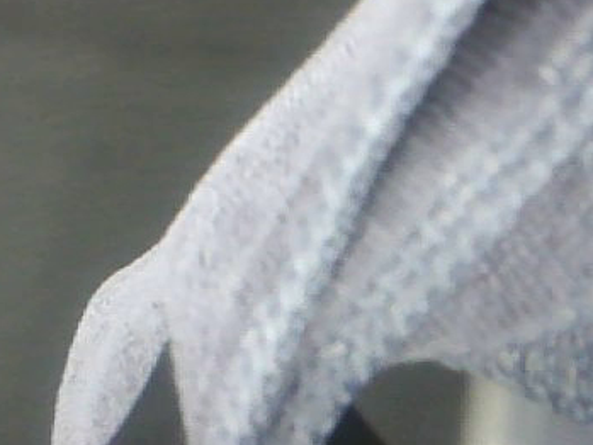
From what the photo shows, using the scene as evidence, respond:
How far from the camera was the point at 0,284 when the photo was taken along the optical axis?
0.479m

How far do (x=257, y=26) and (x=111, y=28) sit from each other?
9.2cm

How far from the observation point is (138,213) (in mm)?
483

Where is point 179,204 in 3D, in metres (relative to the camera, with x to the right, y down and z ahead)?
(-0.067, -0.010, 0.483)

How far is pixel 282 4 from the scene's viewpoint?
0.510 meters

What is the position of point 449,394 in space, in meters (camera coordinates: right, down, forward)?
(0.076, 0.086, 0.443)

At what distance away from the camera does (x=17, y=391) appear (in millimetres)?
462

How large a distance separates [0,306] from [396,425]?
0.744 ft

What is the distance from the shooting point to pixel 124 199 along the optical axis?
48.6 cm

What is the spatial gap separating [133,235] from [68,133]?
0.078 meters

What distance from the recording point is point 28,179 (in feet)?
1.623

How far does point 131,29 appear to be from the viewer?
1.690 ft

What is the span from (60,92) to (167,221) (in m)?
0.110

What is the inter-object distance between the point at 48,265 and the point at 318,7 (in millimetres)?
220

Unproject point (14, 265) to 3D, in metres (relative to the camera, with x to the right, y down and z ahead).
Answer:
(-0.162, 0.025, 0.481)

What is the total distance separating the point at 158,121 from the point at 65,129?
58mm

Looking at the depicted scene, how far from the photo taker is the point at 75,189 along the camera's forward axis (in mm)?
490

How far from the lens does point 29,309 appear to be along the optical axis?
47.3 centimetres
